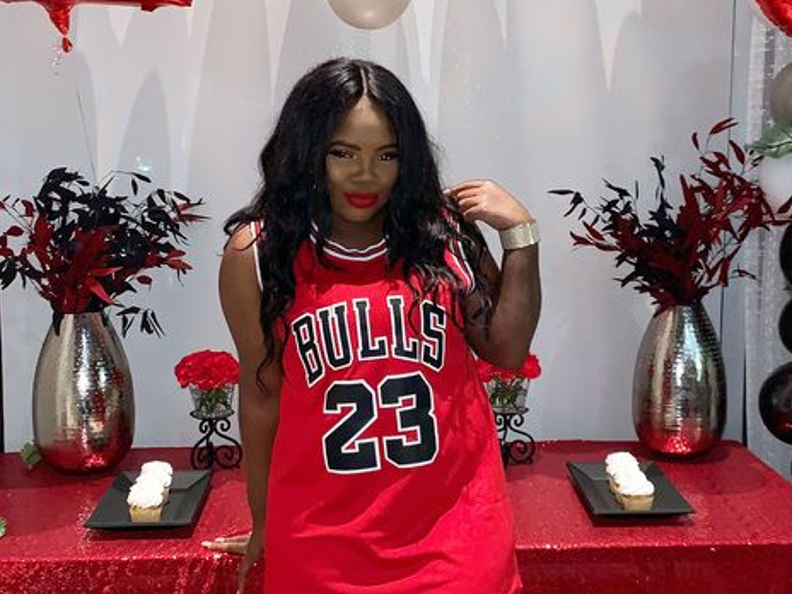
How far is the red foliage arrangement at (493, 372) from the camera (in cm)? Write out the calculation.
Opposite edges: (480, 374), (541, 365)
Physical size ≈ 12.1 cm
Size in pixels = √((541 − 480)² + (374 − 365)²) = 62 px
Focal length ≈ 1300 px
Depth = focal length × physical size / size in pixels = 1300 × 12.1 / 62 = 253.7 cm
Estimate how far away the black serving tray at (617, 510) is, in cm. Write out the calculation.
Opposite edges: (578, 499), (687, 500)
Physical size ≈ 20.0 cm
Size in pixels = √((687 − 578)² + (500 − 499)²) = 109 px
Depth = focal length × physical size / size in pixels = 1300 × 20.0 / 109 = 238.5 cm
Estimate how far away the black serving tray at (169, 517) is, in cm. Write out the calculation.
Opposite edges: (96, 504), (206, 502)
Physical size ≈ 19.9 cm
Size in pixels = √((206 − 96)² + (504 − 502)²) = 110 px
Depth = focal length × physical size / size in pixels = 1300 × 19.9 / 110 = 235.2 cm
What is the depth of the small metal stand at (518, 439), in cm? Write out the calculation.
Opposite edges: (512, 412), (521, 465)
Physical size ≈ 11.2 cm
Size in pixels = √((521 − 512)² + (465 − 412)²) = 54 px
Depth = focal length × physical size / size in pixels = 1300 × 11.2 / 54 = 269.6 cm
